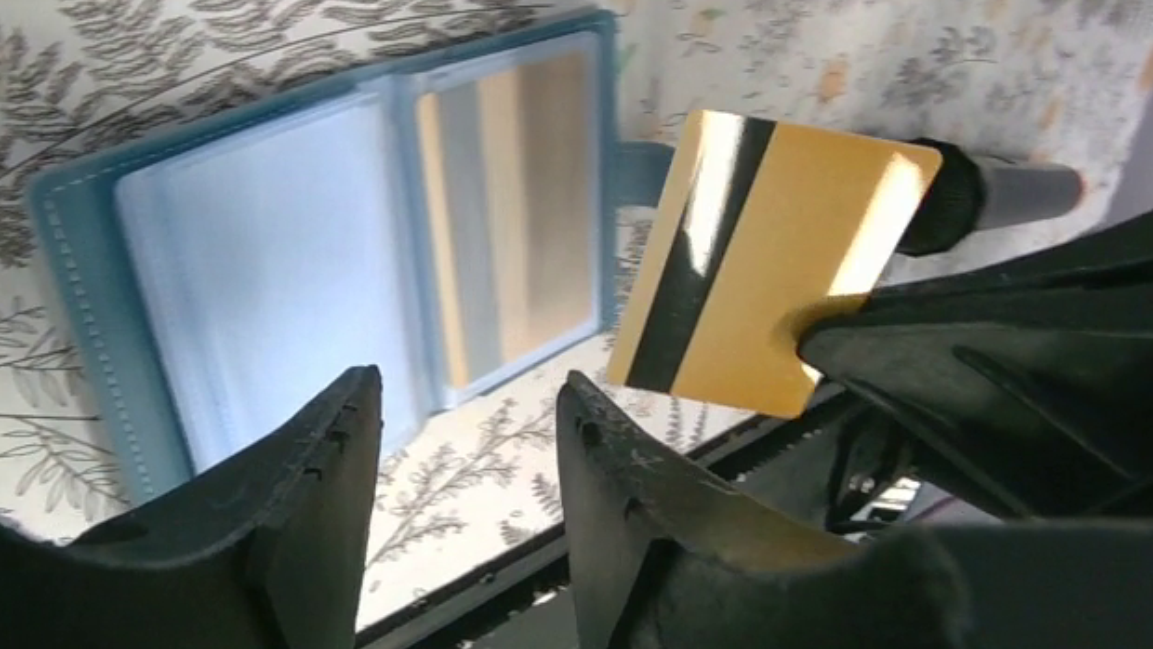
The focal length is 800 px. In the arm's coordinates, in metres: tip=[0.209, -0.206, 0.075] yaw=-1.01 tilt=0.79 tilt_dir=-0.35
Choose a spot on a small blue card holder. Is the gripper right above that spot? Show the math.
Small blue card holder: at (108, 300)
Going straight down, the gripper lands at: (337, 298)
Error right in the image: about -0.048 m
Error up in the image: about 0.015 m
Image right, in the arm's axes = (cos(yaw), sin(yaw)) = (cos(-1.01), sin(-1.01)) = (0.532, -0.847)
Image up, in the arm's axes = (-sin(yaw), cos(yaw)) = (0.847, 0.532)
Move = error right * image right + error up * image up = -0.048 * (0.532, -0.847) + 0.015 * (0.847, 0.532) = (-0.013, 0.049) m
Goal = tip + move = (0.209, -0.206) + (-0.013, 0.049) = (0.196, -0.157) m
Length of the move = sqrt((-0.013)^2 + 0.049^2) = 0.051 m
Lined up (within 0.02 m)? 0.051 >= 0.02, so no
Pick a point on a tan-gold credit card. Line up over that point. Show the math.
Tan-gold credit card: at (793, 198)
Going straight down, the gripper lands at: (337, 298)
Error right in the image: about 0.083 m
Error up in the image: about 0.023 m
Image right, in the arm's axes = (cos(yaw), sin(yaw)) = (cos(-1.01), sin(-1.01)) = (0.532, -0.847)
Image up, in the arm's axes = (-sin(yaw), cos(yaw)) = (0.847, 0.532)
Move = error right * image right + error up * image up = 0.083 * (0.532, -0.847) + 0.023 * (0.847, 0.532) = (0.064, -0.058) m
Goal = tip + move = (0.209, -0.206) + (0.064, -0.058) = (0.273, -0.264) m
Length of the move = sqrt(0.064^2 + (-0.058)^2) = 0.086 m
Lined up to begin with (within 0.02 m)? 0.086 >= 0.02, so no
